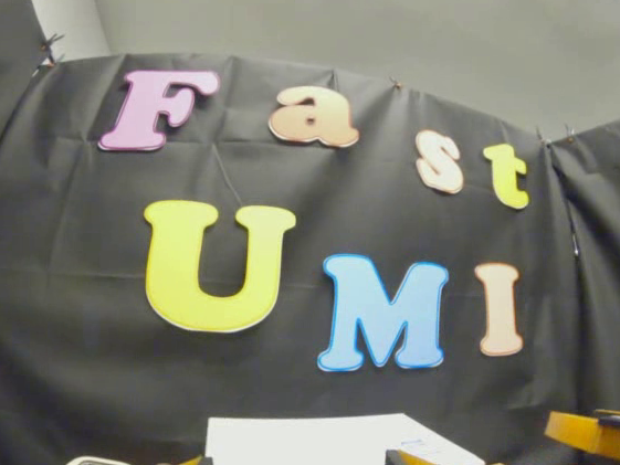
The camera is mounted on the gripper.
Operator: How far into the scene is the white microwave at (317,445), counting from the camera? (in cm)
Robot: About 46.7cm
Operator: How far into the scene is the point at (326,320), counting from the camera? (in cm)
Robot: About 81.0cm
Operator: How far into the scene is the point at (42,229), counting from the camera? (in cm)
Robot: About 66.2cm
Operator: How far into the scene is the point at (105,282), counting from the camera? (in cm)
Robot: About 67.6cm
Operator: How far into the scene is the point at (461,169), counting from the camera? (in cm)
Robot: About 110.7cm
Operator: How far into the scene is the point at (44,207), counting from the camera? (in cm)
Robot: About 68.4cm
